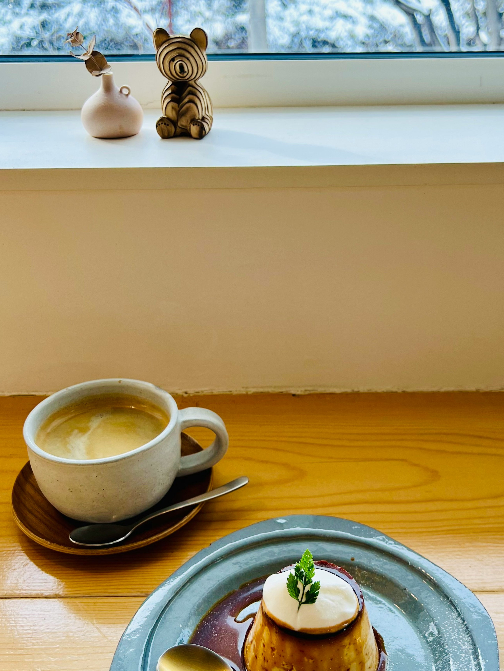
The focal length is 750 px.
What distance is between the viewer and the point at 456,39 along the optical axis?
1.04 meters

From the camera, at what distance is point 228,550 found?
63cm

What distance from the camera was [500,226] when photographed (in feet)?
2.74

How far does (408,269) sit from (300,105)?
0.33 m

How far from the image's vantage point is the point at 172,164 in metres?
0.82

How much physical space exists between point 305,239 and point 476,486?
12.8 inches

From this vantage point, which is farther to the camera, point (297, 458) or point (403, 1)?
point (403, 1)

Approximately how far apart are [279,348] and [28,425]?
1.07 feet

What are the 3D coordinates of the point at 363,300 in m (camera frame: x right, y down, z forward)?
(0.13, -0.04, 0.88)

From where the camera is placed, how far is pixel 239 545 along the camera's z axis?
0.63 meters

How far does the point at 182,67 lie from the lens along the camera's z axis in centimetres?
89

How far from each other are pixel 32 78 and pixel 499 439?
2.53 feet

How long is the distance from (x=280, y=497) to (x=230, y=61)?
23.8 inches

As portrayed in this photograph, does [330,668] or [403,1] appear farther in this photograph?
[403,1]

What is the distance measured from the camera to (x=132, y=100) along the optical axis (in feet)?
3.08

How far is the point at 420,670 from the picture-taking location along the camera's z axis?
0.53 metres

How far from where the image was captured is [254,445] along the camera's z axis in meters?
0.83

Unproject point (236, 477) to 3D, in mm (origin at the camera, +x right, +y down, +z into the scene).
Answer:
(-16, 147, 771)

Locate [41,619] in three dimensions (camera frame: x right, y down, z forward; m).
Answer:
(-0.18, 0.24, 0.63)

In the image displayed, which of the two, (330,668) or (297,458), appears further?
(297,458)

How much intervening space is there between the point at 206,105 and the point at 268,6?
8.1 inches

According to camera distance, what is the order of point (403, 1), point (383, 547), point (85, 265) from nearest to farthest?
point (383, 547) < point (85, 265) < point (403, 1)

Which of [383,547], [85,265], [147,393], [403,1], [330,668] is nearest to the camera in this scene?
[330,668]
